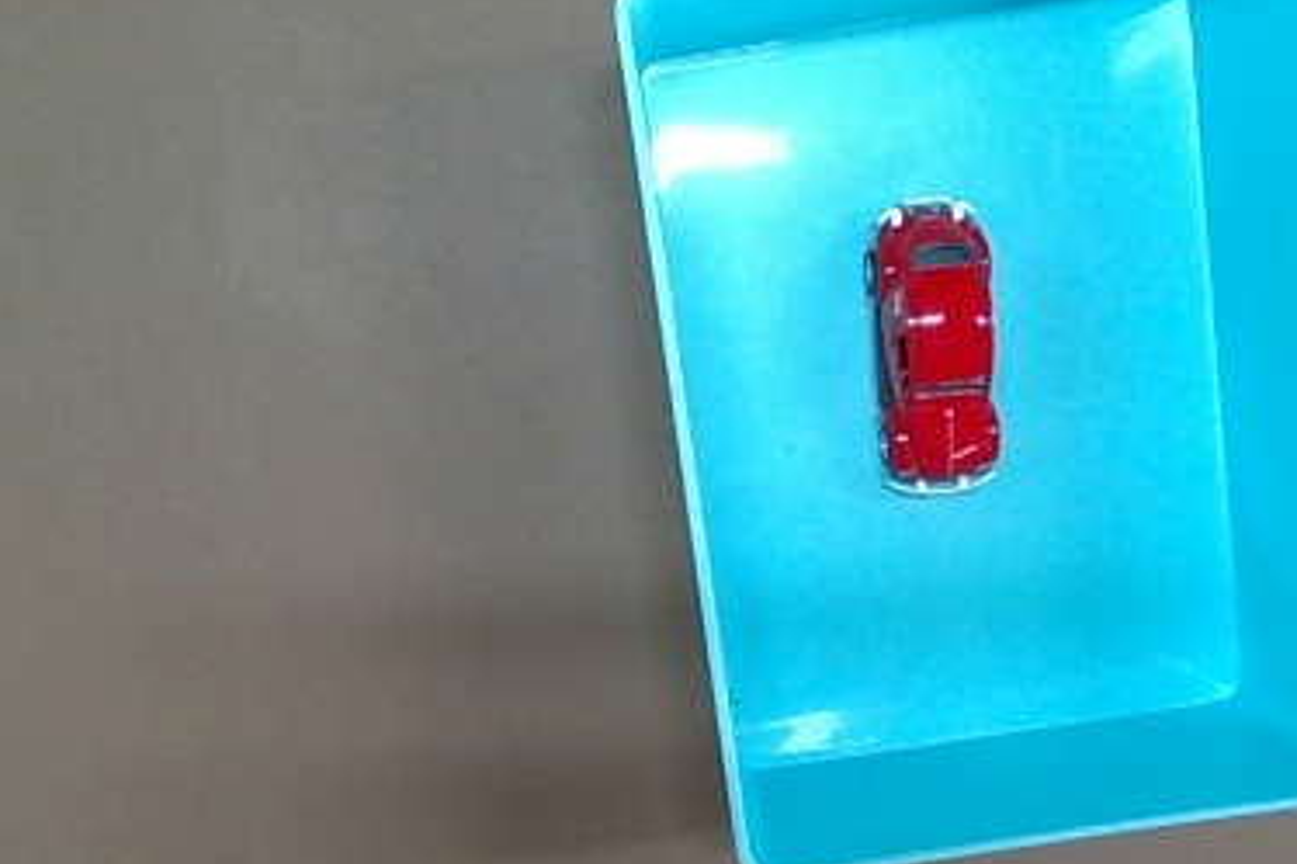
Operator: Suppose the image is cut in two down the middle and only the right piece is saved. Is the part of the box at 1295,324 in the saved piece?
Robot: Yes.
Operator: A puck slides from the box at 1295,324 horizontally toward the left border of the image. Will it go over the image's central vertical line?
Robot: Yes.
